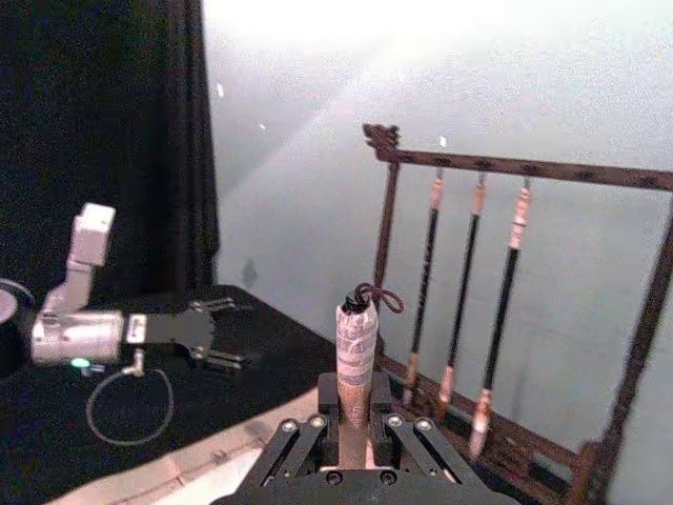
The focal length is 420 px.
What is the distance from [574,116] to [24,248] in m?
1.003

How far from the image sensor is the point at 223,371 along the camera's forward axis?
17.80 inches

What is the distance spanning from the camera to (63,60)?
836 mm

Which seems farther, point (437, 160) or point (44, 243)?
point (44, 243)

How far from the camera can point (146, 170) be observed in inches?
38.29

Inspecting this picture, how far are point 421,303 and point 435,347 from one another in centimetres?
19.1

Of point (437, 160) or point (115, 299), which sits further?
point (115, 299)

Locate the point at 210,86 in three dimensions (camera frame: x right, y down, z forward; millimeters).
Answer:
(-294, -397, 983)

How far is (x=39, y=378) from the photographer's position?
1.944 ft

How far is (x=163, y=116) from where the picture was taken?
97.2 centimetres

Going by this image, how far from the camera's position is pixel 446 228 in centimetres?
55.0

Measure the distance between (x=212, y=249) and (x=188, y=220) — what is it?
0.312 feet

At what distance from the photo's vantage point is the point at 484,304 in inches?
20.58

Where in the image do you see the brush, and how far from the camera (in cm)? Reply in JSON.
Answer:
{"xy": [357, 342], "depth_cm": 13.1}

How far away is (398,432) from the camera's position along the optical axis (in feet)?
0.432

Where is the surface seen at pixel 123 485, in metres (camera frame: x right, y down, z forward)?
(-0.214, 0.237, 0.418)

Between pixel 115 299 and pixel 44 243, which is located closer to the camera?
pixel 44 243

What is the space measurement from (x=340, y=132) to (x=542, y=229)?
358 millimetres
